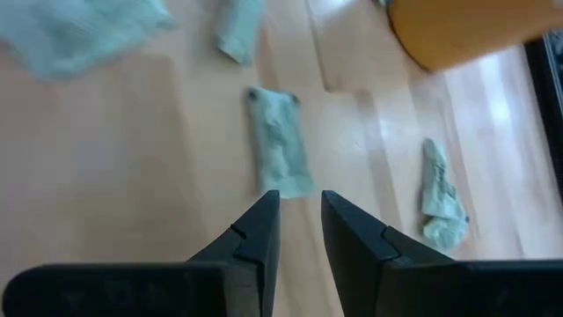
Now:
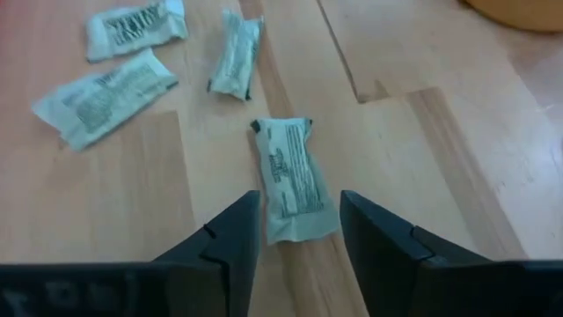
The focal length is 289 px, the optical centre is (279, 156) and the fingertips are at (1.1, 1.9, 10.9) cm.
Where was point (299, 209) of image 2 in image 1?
[287, 174]
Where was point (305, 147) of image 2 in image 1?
[294, 122]
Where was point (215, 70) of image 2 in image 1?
[223, 28]
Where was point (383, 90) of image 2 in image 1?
[342, 84]
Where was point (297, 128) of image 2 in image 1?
[288, 104]
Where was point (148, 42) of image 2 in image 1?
out of view
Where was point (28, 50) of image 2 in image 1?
out of view
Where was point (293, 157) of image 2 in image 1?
[285, 129]
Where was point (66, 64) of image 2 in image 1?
out of view
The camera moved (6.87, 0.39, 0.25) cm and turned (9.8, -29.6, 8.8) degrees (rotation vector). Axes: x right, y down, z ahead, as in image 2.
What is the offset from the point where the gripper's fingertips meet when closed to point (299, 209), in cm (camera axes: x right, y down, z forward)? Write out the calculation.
Match in image 1: (287, 174)
Lens distortion: small
With the camera's turn undone = (287, 174) rotated by (-9.8, 29.6, -8.8) degrees = (464, 218)
Disparity in x = 464 - 299 = 165 px
Pixels from centre = 464 - 279 = 185 px
Depth = (focal length * move right - pixels from centre * move ahead) / disparity = (289 * 6.87 - 185 * 0.25) / 165 = (1985.43 - 46.25) / 165 = 1939.18 / 165 = 11.8 cm
Right of the camera = (x - centre x) * depth / focal length = (299 - 279) * 11.8 / 289 = 0.8 cm
Down from the camera = (y - centre y) * depth / focal length = (209 - 156) * 11.8 / 289 = 2.2 cm
From the fingertips = (right, down, depth) - fingertips = (0.8, 2.2, 11.8) - (1.1, 1.9, 10.9) = (-0.3, 0.3, 0.9) cm
Is that point where the fingertips would close? maybe
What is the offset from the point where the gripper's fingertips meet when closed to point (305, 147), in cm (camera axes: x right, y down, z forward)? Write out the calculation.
Match in image 1: (294, 122)
Lens distortion: small
With the camera's turn undone = (294, 122) rotated by (-9.8, 29.6, -8.8) degrees = (460, 156)
Disparity in x = 460 - 305 = 155 px
Pixels from centre = 460 - 279 = 181 px
Depth = (focal length * move right - pixels from centre * move ahead) / disparity = (289 * 6.87 - 181 * 0.25) / 155 = (1985.43 - 45.25) / 155 = 1940.18 / 155 = 12.5 cm
Right of the camera = (x - centre x) * depth / focal length = (305 - 279) * 12.5 / 289 = 1.1 cm
Down from the camera = (y - centre y) * depth / focal length = (147 - 156) * 12.5 / 289 = -0.4 cm
From the fingertips = (right, down, depth) - fingertips = (1.1, -0.4, 12.5) - (1.1, 1.9, 10.9) = (0.0, -2.3, 1.6) cm
Is that point where the fingertips would close? no
